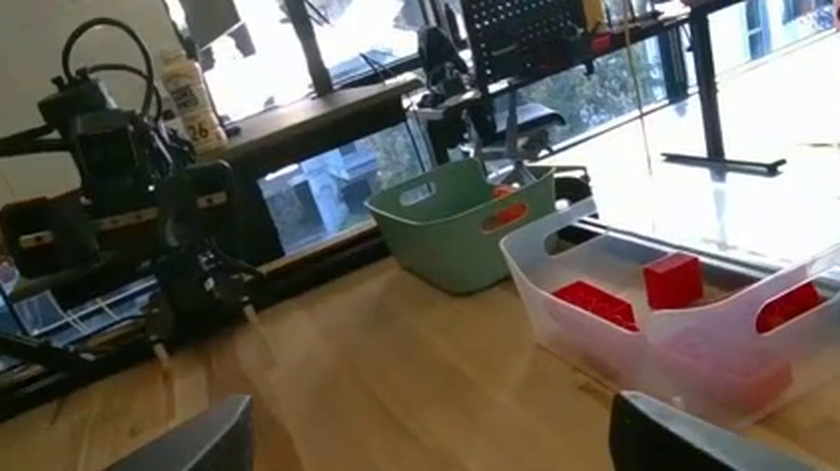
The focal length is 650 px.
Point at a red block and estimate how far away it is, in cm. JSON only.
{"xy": [673, 276], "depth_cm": 44.1}
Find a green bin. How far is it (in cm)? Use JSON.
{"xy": [459, 226], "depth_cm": 55.9}
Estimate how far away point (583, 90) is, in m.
3.72
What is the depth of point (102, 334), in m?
0.73
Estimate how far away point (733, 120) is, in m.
3.64
